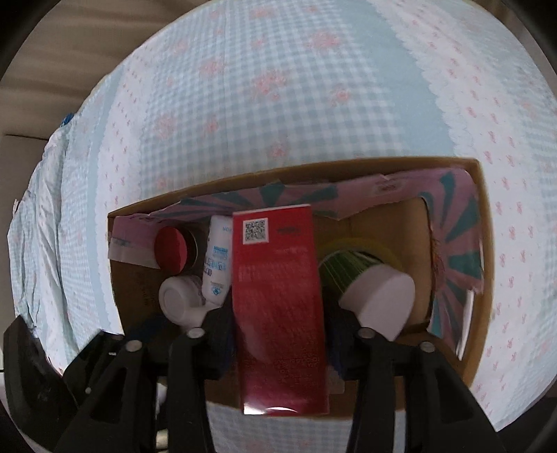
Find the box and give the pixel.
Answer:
(480, 223)

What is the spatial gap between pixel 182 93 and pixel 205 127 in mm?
88

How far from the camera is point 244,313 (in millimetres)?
91

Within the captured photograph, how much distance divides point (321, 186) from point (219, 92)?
0.660 feet

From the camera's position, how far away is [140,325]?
18.4 cm

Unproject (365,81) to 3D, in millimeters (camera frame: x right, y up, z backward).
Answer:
(89, 160, -165)

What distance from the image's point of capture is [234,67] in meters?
0.206

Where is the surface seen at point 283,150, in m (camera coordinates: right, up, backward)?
(0.004, 0.082, -0.194)

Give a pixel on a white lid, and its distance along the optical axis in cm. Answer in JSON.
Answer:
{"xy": [366, 278], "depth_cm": 11.0}

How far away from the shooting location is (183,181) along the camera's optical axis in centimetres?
22.8

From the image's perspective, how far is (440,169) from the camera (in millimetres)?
90

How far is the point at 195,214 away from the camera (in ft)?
0.575

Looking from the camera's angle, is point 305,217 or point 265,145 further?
point 265,145

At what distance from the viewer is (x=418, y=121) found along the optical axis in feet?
0.504

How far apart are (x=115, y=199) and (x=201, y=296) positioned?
0.237 metres

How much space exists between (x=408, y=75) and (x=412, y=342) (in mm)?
268

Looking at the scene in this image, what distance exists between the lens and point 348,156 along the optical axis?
0.579 feet

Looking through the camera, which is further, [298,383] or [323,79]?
[323,79]

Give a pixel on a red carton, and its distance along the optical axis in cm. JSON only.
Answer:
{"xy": [278, 296], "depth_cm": 9.1}

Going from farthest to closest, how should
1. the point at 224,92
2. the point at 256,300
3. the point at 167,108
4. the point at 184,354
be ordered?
1. the point at 167,108
2. the point at 224,92
3. the point at 256,300
4. the point at 184,354
